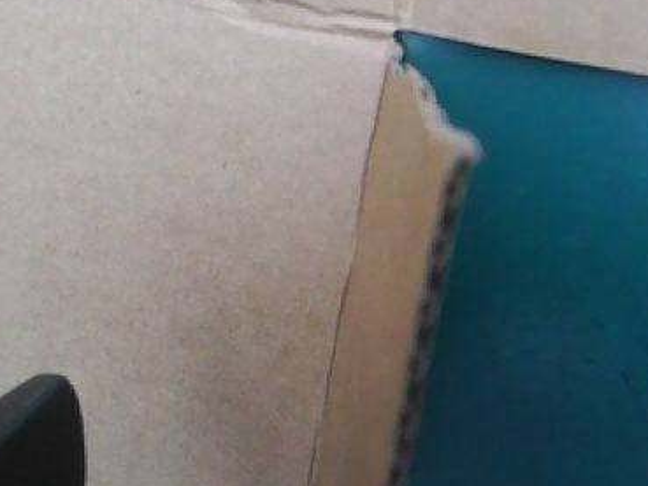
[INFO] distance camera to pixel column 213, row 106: 153 mm
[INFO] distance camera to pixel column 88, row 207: 167 mm
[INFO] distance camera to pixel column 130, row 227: 165 mm
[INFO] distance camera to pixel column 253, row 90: 150 mm
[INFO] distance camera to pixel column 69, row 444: 119 mm
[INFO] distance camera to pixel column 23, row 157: 167 mm
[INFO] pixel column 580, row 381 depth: 150 mm
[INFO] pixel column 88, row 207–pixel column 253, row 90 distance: 42 mm
